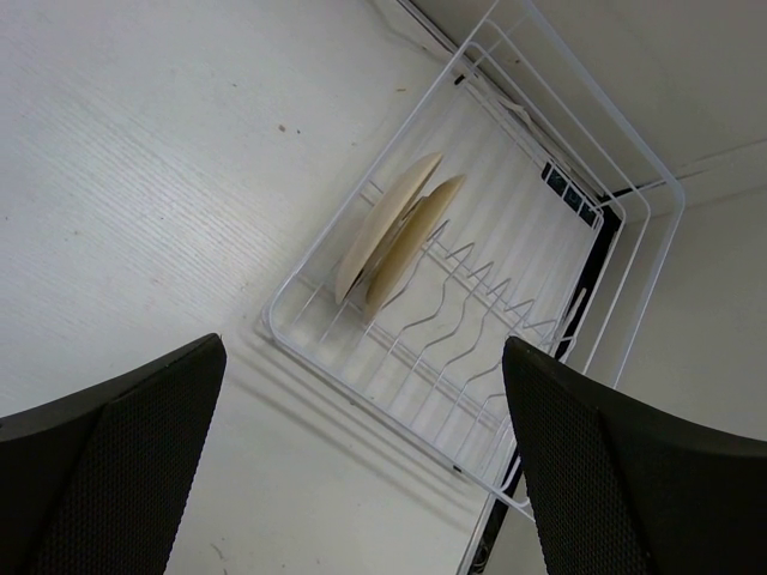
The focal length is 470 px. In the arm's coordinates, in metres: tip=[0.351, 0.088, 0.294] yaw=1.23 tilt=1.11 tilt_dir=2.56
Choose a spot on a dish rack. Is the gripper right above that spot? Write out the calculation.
Dish rack: at (481, 300)
Going straight down, the gripper lands at: (232, 361)
Gap right in the image ≈ 0.265 m
Gap up in the image ≈ 0.074 m
Image right, in the arm's axes = (cos(yaw), sin(yaw)) = (cos(1.23), sin(1.23)) = (0.334, 0.942)
Image up, in the arm's axes = (-sin(yaw), cos(yaw)) = (-0.942, 0.334)
Move = gap right × image right + gap up × image up = 0.265 × (0.334, 0.942) + 0.074 × (-0.942, 0.334) = (0.019, 0.274) m
New position = tip + move = (0.351, 0.088) + (0.019, 0.274) = (0.370, 0.362) m
Distance to move = √(0.019² + 0.274²) = 0.275 m
Lined up (within 0.02 m)? 0.275 ≥ 0.02, so no
